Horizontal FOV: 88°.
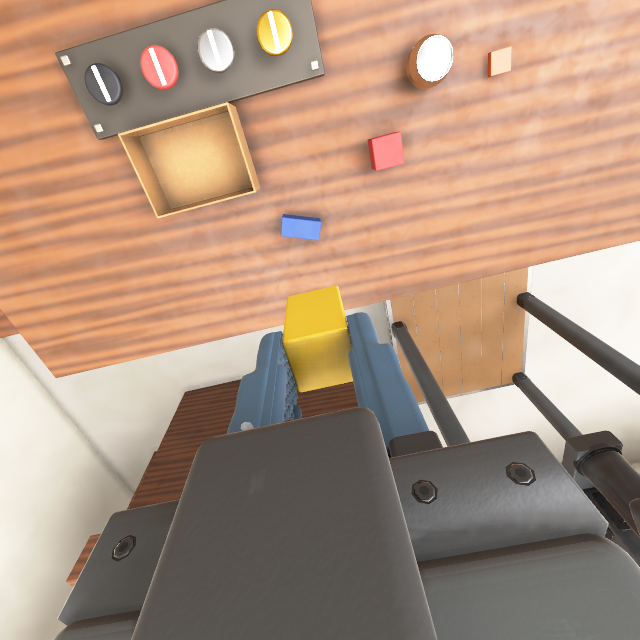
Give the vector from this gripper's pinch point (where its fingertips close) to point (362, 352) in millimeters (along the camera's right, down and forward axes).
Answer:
(16, -1, -36)

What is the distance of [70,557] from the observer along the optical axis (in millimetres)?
1520

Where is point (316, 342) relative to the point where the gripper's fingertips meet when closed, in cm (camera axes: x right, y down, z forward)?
(-0.2, -0.3, -1.4)

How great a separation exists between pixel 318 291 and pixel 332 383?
2.12 inches

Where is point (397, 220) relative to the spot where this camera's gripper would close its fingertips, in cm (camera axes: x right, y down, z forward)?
(12.9, -17.9, 38.8)

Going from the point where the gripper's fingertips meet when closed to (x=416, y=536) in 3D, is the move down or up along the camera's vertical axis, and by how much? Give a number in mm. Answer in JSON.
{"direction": "down", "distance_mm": 24}

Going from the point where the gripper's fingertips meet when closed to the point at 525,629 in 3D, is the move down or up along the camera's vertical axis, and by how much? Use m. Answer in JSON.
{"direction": "down", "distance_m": 0.027}

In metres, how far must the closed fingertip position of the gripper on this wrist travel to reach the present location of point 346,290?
0.451

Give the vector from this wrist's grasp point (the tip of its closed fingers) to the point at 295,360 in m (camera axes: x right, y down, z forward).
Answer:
(-0.011, 0.005, -0.010)

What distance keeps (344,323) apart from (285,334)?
0.027m

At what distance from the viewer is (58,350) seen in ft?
2.074

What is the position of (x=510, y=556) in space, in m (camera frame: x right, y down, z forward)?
(0.029, 0.036, 0.050)

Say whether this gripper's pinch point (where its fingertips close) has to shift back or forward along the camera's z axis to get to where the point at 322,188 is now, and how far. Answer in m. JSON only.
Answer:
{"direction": "forward", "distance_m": 0.358}

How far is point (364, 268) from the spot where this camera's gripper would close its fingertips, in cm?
44.5

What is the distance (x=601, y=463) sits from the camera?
0.360 meters

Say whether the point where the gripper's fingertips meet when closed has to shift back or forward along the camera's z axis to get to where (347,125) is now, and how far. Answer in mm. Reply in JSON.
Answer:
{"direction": "forward", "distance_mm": 319}

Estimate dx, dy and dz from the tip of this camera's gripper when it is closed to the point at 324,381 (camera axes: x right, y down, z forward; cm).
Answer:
(0.2, 1.6, -0.4)

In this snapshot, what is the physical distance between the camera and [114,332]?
2.033 feet

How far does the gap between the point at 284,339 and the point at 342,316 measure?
2.9cm

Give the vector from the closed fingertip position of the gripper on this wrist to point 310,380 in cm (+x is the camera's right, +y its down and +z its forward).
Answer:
(-0.5, 1.5, -0.4)
